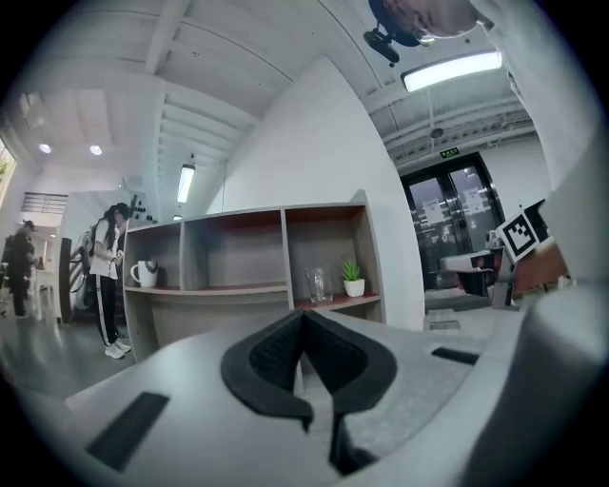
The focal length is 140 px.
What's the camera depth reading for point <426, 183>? About 2279 mm.
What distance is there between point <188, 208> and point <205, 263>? About 3777 mm.
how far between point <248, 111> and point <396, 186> About 1672 mm.
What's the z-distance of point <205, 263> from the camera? About 453 mm.
